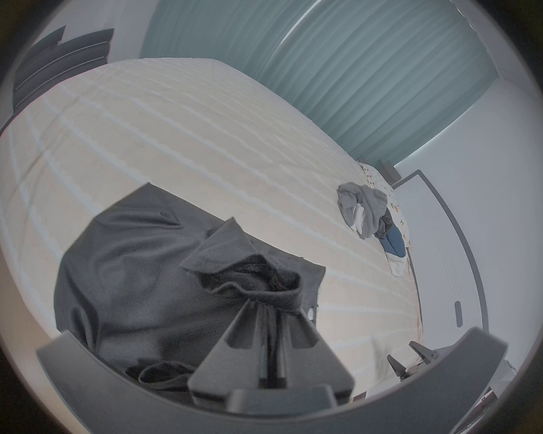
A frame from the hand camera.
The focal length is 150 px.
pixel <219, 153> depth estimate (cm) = 28.0
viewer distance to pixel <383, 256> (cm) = 52.2
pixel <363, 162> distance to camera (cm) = 145.5
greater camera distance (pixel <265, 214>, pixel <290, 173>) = pixel <290, 173>
